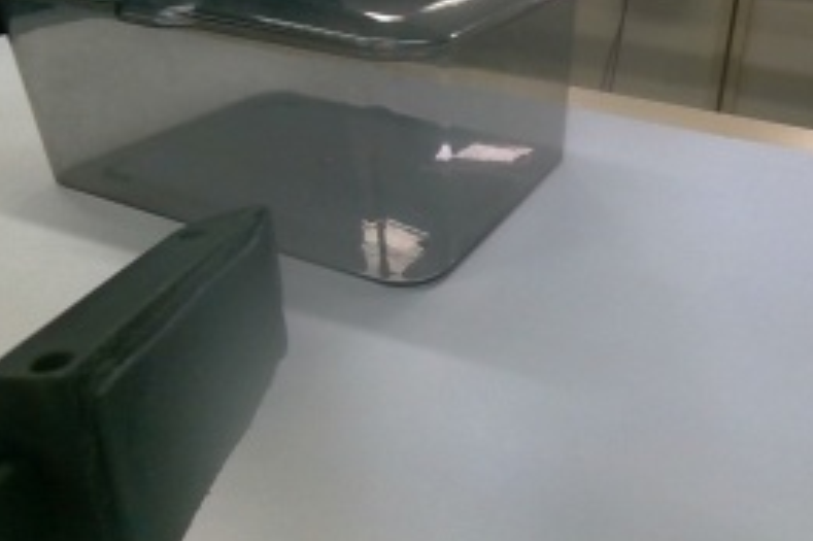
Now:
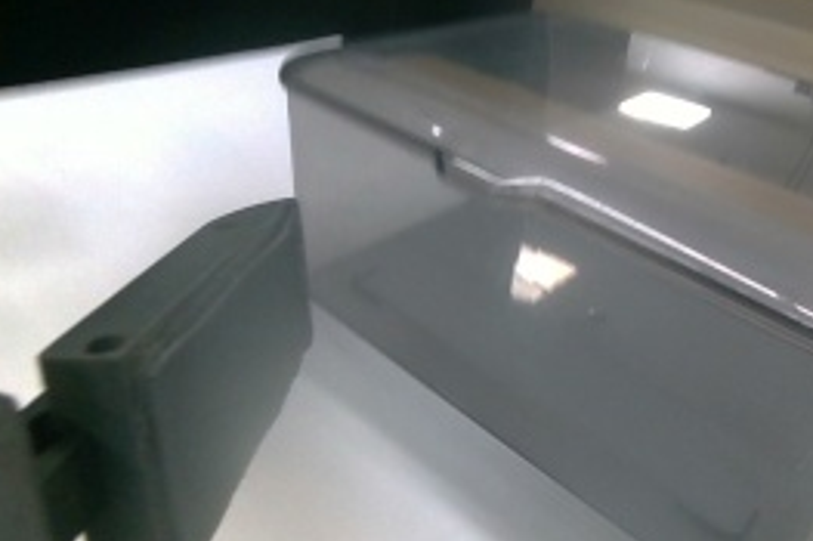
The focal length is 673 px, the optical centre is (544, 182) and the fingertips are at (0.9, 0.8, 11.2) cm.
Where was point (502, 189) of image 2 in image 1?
[164, 19]
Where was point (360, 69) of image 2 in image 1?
out of view
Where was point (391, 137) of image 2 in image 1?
[79, 4]
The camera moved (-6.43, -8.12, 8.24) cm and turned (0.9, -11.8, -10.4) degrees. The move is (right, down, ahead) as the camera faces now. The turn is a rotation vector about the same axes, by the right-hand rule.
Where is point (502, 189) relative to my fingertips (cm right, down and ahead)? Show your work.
Match in image 1: (164, 19)
Lens distortion: small
Corrected for the turn = (164, 19) rotated by (-0.9, 11.8, 10.4) degrees = (361, -5)
Shift in y = -5 − 189 = -194 px
Pixels from centre = -5 − 182 = -187 px
Depth = (focal length × move down − pixels from centre × move ahead) / shift = (673 × (-8.12) − (-187) × 8.24) / (-194) = (-5464.76 − (-1540.88)) / (-194) = -3923.88 / (-194) = 20.2 cm
Right of the camera = (x − centre x) × depth / focal length = (502 − 544) × 20.2 / 673 = -1.3 cm
Down from the camera = (y − centre y) × depth / focal length = (189 − 182) × 20.2 / 673 = 0.2 cm
From the fingertips = (right, down, depth) − fingertips = (-1.3, 0.2, 20.2) − (0.9, 0.8, 11.2) = (-2.2, -0.6, 9.0) cm
Would closing now pinch that exact spot? no
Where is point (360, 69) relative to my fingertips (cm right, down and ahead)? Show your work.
Match in image 1: out of view, so can't triangulate
Depth by eye ≈ 26.0 cm
Right of the camera = (x − centre x) × depth / focal length = (360 − 544) × 26.0 / 673 = -7.1 cm
Down from the camera = (y − centre y) × depth / focal length = (69 − 182) × 26.0 / 673 = -4.4 cm
From the fingertips = (right, down, depth) − fingertips = (-7.1, -4.4, 26.0) − (0.9, 0.8, 11.2) = (-8.0, -5.2, 14.8) cm
Would closing now pinch that exact spot? no
